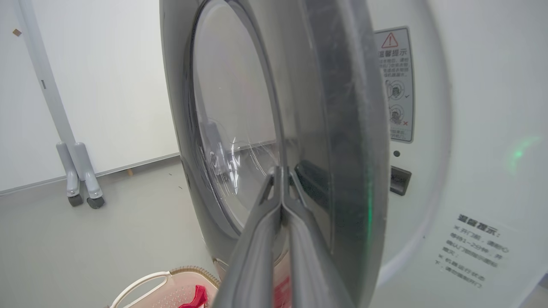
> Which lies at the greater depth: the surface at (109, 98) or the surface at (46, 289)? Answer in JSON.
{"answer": "surface at (109, 98)"}
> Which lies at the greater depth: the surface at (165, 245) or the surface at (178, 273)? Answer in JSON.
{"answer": "surface at (165, 245)"}
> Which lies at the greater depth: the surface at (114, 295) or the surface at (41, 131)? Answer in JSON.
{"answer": "surface at (41, 131)"}
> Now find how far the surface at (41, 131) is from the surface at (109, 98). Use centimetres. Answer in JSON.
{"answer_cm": 30.0}
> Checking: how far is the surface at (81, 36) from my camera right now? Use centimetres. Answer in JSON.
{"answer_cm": 79.0}
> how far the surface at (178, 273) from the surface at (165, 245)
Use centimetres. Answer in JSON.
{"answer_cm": 25.8}
